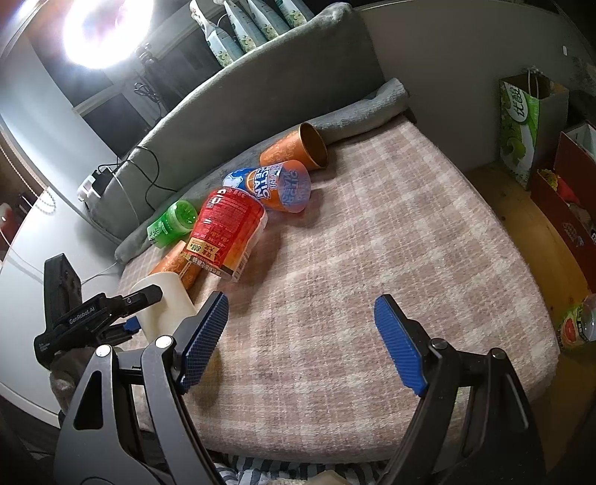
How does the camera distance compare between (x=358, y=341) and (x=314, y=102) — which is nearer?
(x=358, y=341)

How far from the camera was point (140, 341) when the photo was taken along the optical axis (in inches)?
12.17

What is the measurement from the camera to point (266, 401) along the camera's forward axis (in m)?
0.167

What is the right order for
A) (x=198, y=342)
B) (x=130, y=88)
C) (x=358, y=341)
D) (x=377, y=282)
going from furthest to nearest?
(x=130, y=88) → (x=377, y=282) → (x=358, y=341) → (x=198, y=342)

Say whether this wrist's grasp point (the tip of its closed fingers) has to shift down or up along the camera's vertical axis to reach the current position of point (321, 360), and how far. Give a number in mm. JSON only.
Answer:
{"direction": "down", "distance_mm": 67}

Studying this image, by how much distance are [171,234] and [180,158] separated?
0.152m

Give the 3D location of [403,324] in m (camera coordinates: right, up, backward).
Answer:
(0.044, -0.037, -0.086)

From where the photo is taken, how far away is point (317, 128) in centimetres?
31.8

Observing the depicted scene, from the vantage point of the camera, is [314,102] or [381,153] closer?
[381,153]

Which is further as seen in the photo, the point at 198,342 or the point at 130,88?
the point at 130,88

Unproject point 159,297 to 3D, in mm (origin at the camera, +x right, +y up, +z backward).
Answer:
(-140, -62, -195)

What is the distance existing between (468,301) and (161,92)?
55.19 inches

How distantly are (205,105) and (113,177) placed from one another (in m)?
0.327

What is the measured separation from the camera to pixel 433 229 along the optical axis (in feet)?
0.607

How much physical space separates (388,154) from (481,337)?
23.7 cm

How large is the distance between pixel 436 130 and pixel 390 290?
0.377 m

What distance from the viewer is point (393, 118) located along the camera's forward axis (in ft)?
1.002

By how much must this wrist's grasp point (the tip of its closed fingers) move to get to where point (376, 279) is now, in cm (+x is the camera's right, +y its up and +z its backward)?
(6.5, -0.1, -6.0)

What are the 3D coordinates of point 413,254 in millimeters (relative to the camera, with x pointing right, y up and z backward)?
(100, -16, -183)

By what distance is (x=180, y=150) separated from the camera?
0.385m

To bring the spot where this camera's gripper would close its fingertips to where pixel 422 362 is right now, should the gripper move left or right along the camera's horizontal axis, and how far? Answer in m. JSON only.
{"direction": "right", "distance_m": 0.042}

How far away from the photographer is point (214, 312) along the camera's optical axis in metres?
0.099

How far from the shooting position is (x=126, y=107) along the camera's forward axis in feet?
2.566

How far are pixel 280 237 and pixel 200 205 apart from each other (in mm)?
232

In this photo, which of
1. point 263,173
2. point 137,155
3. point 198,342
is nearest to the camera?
point 198,342

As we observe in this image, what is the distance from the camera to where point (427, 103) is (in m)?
0.327

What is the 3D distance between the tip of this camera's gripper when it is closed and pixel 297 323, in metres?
0.086
